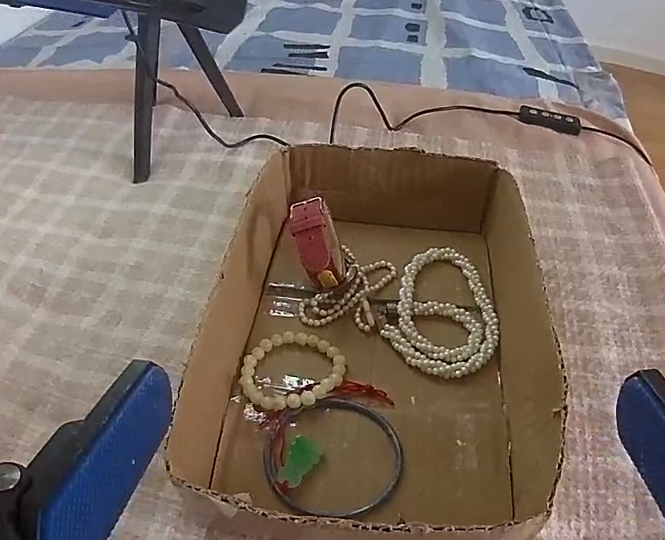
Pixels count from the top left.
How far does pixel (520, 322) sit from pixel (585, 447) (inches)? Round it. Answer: I get 3 inches.
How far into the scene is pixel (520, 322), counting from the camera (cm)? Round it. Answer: Looks like 30 centimetres.
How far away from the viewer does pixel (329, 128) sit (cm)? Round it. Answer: I'd estimate 52 centimetres.
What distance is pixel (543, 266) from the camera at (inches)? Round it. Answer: It's roughly 15 inches from the lens.
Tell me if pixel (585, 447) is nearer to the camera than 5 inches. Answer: No
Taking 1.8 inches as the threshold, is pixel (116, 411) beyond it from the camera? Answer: Yes
